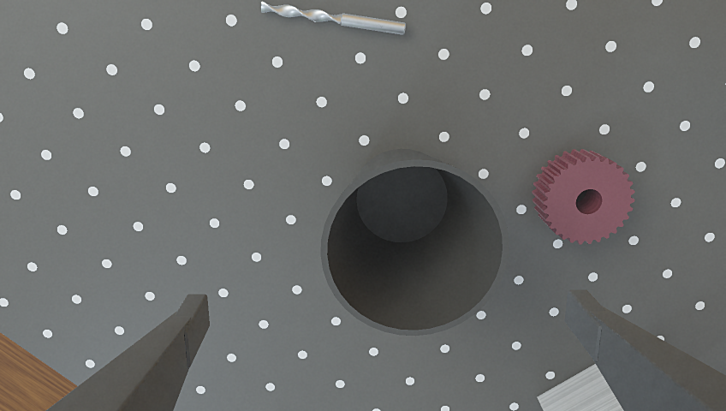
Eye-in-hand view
### what is distance of the gear at pixel (593,206) to the camera
Measure in mm.
about 328 millimetres

### From the camera, how far is the spot at (620,2)? Measure in mm.
about 312 millimetres

### what's the gap in depth from the spot at (401,49) to the spot at (285,330)
Measure in mm.
about 50 millimetres

### Distance of the spot at (640,208) from the lens? Measure in mm.
about 346 millimetres

### How far off is the gear at pixel (593,206) from the spot at (620,2)? Measure in mm.
about 112 millimetres

### Estimate the true distance between the spot at (285,330) and the spot at (20,317). Measure in mm.
about 168 millimetres

### Tell me how far into the scene the spot at (98,68) sits, measured from the camera. Measure in mm.
about 321 millimetres

### depth from camera for the spot at (711,31)
Measure in mm.
about 317 millimetres

